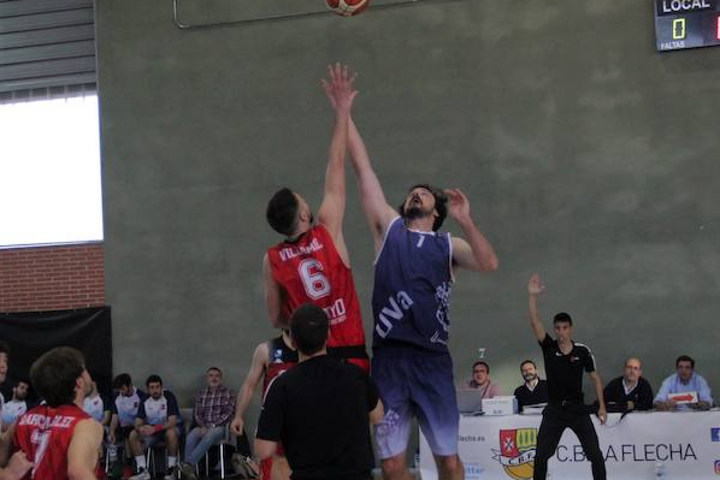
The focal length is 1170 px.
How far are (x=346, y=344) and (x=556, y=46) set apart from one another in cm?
1118

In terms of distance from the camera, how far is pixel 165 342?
17.6m

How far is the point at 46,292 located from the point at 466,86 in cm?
722

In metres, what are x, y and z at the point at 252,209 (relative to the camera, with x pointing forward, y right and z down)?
(17.27, -1.59, -0.44)

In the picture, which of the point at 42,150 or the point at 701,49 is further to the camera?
the point at 42,150

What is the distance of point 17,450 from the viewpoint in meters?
4.66

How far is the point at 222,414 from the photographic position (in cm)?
1615

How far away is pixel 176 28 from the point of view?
58.6 feet

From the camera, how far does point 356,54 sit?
1698 centimetres

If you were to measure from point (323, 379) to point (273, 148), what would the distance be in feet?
42.1

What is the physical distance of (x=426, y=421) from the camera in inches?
238

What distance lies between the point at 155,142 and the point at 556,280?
6426mm

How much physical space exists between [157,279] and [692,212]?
25.9ft

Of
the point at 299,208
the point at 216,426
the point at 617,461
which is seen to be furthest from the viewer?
the point at 216,426

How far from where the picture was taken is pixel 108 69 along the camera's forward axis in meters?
18.1

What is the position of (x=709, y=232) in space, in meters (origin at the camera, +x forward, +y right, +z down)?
(15.37, 4.63, -0.10)

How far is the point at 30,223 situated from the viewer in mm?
18522

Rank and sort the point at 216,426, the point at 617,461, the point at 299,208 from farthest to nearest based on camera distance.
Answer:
the point at 216,426
the point at 617,461
the point at 299,208

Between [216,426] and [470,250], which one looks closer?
[470,250]

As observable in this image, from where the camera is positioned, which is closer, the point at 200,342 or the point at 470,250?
the point at 470,250

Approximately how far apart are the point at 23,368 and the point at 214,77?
523 centimetres

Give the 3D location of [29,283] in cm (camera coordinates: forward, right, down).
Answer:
(1825, -514, 68)

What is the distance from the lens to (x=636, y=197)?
617 inches
